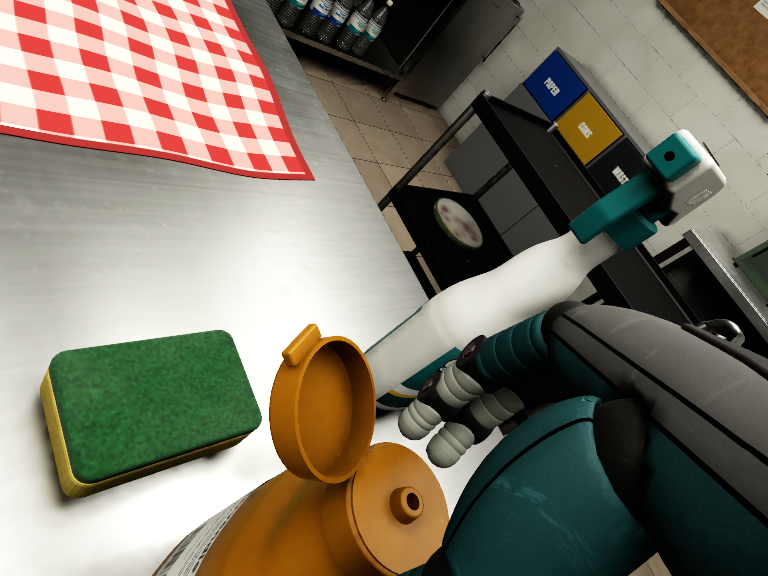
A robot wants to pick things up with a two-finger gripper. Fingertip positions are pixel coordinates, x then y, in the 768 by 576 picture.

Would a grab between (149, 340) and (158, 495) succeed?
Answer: Yes

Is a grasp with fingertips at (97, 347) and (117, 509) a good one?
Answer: Yes

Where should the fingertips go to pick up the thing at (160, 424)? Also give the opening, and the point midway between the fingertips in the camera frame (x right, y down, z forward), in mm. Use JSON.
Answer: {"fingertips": [[191, 331], [231, 470]], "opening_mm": 90, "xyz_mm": [-105, 66, 292]}

